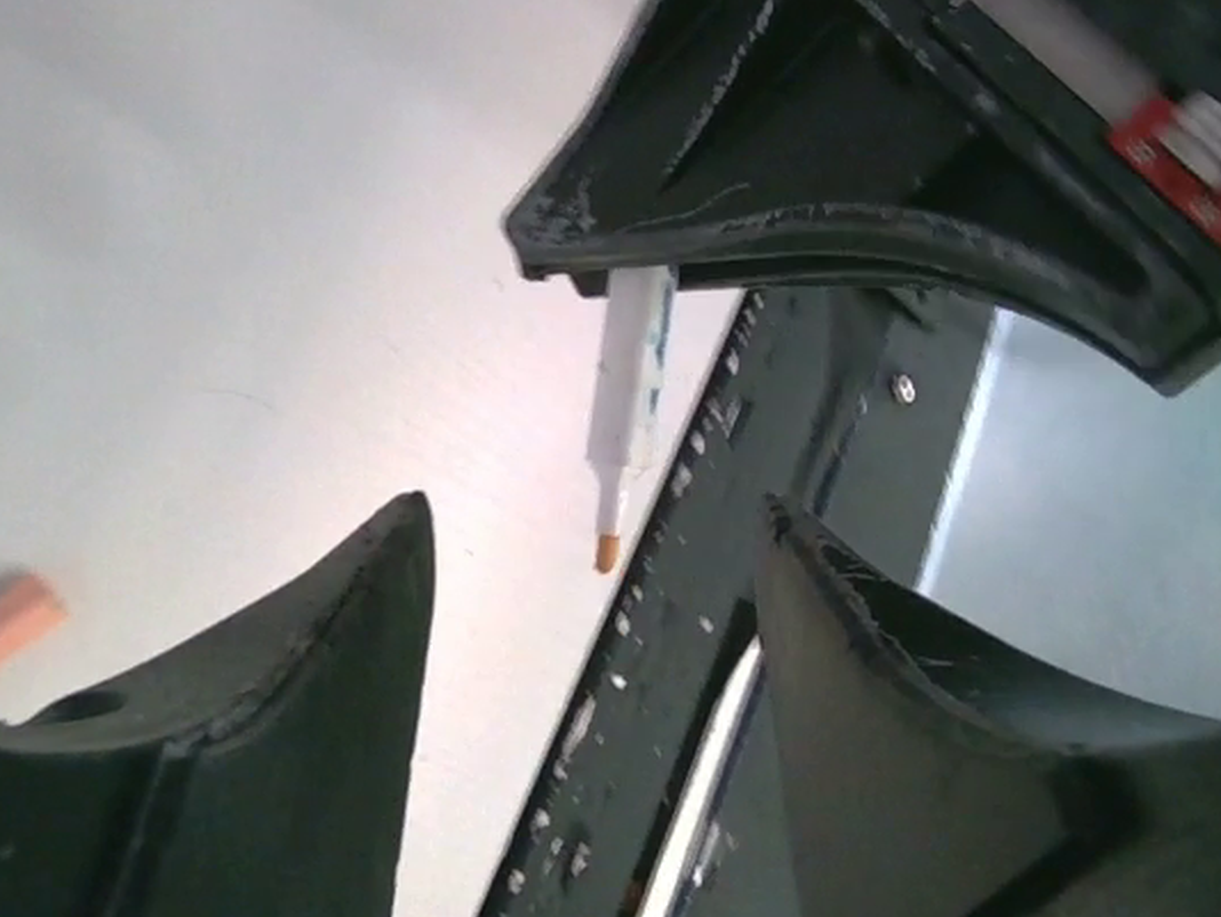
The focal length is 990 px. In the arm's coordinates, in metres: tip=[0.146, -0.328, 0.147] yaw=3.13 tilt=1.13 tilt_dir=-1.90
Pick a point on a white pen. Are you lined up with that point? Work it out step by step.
White pen: at (645, 284)
Where the gripper would land if lowered straight down: (320, 532)
Offset right in the picture ≈ 0.022 m
Offset up in the picture ≈ 0.043 m
Picture right, in the arm's axes = (cos(yaw), sin(yaw)) = (cos(3.13), sin(3.13)) = (-1.000, 0.012)
Picture up, in the arm's axes = (-sin(yaw), cos(yaw)) = (-0.012, -1.000)
Move = offset right * picture right + offset up * picture up = 0.022 * (-1.000, 0.012) + 0.043 * (-0.012, -1.000) = (-0.023, -0.043) m
Goal = tip + move = (0.146, -0.328) + (-0.023, -0.043) = (0.123, -0.371) m
Distance to move = sqrt((-0.023)^2 + (-0.043)^2) = 0.049 m
Lined up (within 0.02 m)? 0.049 >= 0.02, so no
